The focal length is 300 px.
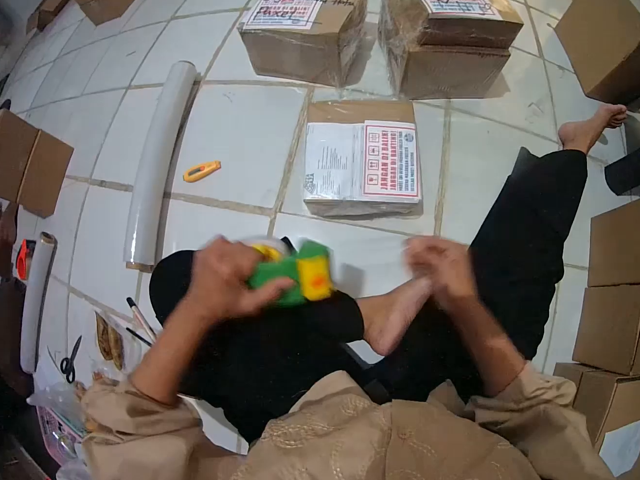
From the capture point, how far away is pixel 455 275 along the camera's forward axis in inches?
13.77

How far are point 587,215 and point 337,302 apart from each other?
635 mm

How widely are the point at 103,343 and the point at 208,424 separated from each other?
31.7 cm

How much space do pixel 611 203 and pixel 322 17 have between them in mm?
832

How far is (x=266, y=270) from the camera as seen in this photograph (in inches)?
13.21

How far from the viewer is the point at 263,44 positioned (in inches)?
20.70

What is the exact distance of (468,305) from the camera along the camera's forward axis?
336 mm

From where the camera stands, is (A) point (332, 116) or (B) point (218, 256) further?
(A) point (332, 116)

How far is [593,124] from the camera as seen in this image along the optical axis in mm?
448

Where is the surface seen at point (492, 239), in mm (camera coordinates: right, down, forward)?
(326, 1, 502)

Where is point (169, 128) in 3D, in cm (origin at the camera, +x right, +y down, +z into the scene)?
(-36.5, -25.9, 61.4)

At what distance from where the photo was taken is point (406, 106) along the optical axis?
51.2 cm

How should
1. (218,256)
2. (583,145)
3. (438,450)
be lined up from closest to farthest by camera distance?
(438,450)
(218,256)
(583,145)

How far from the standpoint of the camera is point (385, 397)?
338 mm

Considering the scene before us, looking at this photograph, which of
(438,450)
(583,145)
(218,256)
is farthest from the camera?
(583,145)

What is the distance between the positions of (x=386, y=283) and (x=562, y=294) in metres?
0.41

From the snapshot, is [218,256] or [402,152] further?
[402,152]

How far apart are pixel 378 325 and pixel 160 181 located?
0.55 meters

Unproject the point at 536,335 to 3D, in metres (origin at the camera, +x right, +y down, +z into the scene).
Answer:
(0.381, 0.176, 0.413)

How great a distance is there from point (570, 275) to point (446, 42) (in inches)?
22.24

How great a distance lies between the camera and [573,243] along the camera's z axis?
20.16 inches

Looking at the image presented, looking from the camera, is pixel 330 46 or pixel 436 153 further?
pixel 436 153

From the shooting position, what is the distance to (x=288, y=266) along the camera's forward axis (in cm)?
34.3
